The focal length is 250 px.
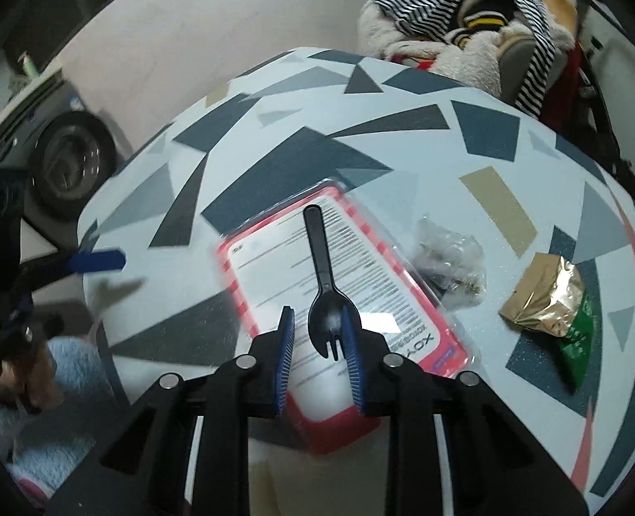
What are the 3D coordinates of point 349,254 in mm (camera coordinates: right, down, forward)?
(20, -2, 156)

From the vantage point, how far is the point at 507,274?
143mm

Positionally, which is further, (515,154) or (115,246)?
(115,246)

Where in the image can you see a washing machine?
[67,152]

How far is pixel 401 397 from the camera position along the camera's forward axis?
0.061m

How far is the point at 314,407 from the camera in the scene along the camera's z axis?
11.6cm

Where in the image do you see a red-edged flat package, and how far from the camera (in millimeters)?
(384, 287), 142 millimeters

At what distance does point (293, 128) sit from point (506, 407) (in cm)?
29.5

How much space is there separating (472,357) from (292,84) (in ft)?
1.335

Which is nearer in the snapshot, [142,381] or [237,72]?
[142,381]

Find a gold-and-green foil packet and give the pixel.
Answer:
(552, 305)

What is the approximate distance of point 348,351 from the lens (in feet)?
0.317

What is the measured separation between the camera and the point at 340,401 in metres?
0.116

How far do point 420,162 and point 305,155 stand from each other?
10.9cm

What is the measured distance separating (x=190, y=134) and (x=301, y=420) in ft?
1.203

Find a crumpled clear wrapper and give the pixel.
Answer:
(450,259)

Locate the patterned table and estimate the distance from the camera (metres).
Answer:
[276,124], 0.268 metres

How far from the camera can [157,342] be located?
0.161m

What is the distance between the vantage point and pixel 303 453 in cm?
11.4

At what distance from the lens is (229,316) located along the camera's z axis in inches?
6.42

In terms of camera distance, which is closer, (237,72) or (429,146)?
(429,146)

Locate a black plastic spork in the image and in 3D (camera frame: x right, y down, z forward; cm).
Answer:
[323,276], at (0.3, 1.1, 15.0)

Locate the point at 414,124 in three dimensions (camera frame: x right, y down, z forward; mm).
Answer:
(107, -145, 234)
